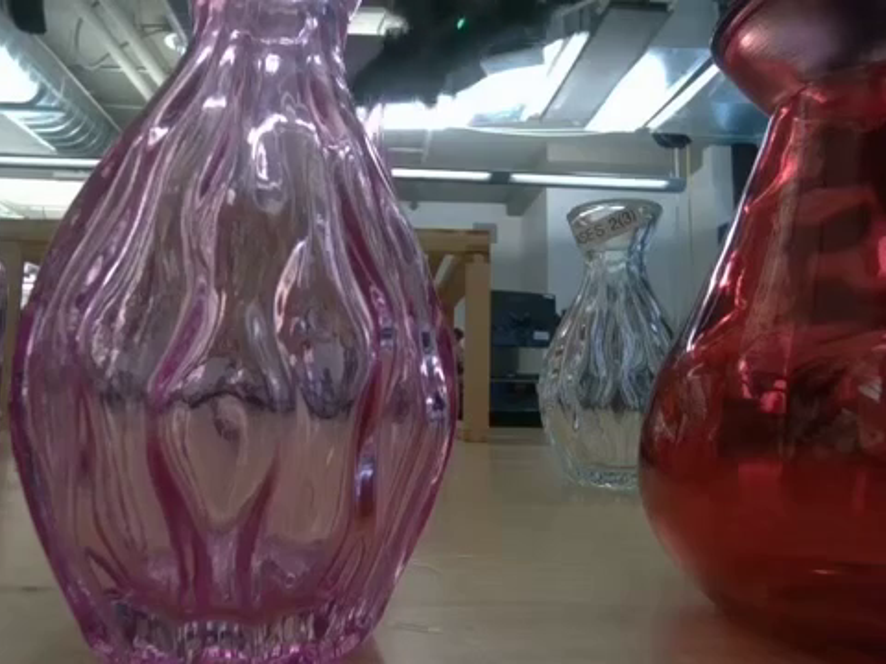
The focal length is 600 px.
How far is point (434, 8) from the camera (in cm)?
61.1
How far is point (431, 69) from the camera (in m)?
0.659
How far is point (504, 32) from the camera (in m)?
0.623
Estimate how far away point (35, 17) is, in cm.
49.3
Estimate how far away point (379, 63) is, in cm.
62.3
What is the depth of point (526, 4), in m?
0.608
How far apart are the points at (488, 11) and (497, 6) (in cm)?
1.0
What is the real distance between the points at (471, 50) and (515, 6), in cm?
5.8
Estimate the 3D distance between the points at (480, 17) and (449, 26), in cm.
3.3
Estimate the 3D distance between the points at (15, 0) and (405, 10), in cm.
32.3
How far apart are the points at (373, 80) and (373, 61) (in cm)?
1.8
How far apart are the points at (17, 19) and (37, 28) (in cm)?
1.5
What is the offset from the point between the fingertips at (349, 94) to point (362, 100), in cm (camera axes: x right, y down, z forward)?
1.4, 0.3, 0.9
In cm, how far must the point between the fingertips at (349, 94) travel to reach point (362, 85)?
2.5
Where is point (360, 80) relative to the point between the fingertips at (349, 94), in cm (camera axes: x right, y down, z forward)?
1.3, -0.7, -2.1
